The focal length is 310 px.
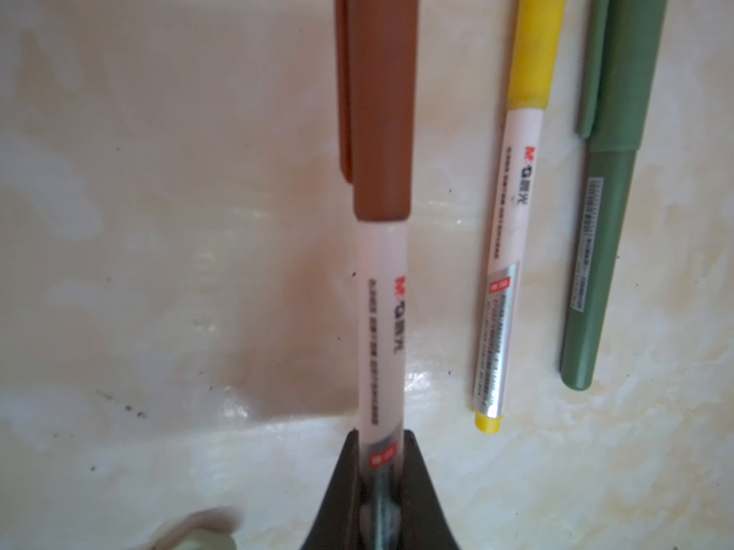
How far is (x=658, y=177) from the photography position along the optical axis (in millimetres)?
107

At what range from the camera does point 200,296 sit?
89 millimetres

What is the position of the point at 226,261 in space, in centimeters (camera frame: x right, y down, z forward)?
(-3.9, -0.4, 8.8)

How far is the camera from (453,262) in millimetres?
100

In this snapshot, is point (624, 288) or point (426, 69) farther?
point (624, 288)

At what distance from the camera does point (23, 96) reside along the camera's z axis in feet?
0.234

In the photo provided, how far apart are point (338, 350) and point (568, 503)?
0.444ft

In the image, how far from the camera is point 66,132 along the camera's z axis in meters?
0.074

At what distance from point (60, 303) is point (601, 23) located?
0.166 meters

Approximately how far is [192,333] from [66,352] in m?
0.031

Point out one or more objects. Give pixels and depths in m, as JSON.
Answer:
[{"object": "yellow-capped pen", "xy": [508, 266], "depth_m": 0.094}, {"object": "capped dark green pen", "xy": [604, 228], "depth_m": 0.097}, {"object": "brown-capped pen", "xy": [381, 309], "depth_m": 0.059}]

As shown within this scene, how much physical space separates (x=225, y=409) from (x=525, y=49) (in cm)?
13.1

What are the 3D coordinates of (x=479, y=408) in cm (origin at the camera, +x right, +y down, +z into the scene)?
(4.0, 4.4, 10.9)

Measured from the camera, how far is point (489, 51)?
8.6cm

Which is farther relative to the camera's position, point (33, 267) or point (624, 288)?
point (624, 288)

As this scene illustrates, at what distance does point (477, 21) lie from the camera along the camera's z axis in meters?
0.083

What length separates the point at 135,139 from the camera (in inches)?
3.03

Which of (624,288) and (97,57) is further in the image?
(624,288)
